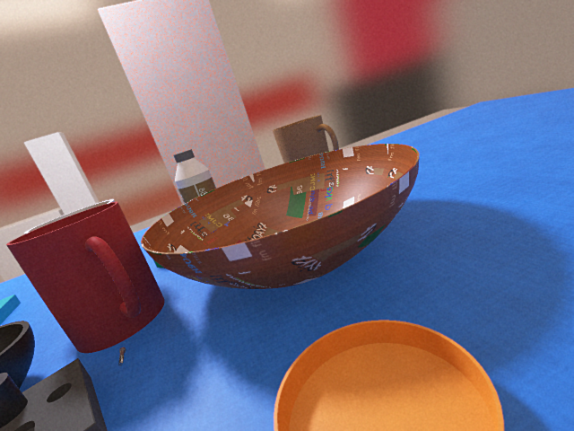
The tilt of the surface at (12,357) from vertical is 11 deg.
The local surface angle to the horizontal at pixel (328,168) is 61 deg.
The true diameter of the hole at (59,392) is 0.013 meters.
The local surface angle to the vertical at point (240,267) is 27 deg.
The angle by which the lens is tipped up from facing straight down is 73 deg.
